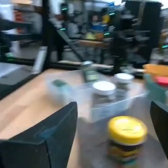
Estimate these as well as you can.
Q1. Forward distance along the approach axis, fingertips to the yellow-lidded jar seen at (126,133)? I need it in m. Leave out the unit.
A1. 0.06

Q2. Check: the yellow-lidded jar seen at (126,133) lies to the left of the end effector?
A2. No.

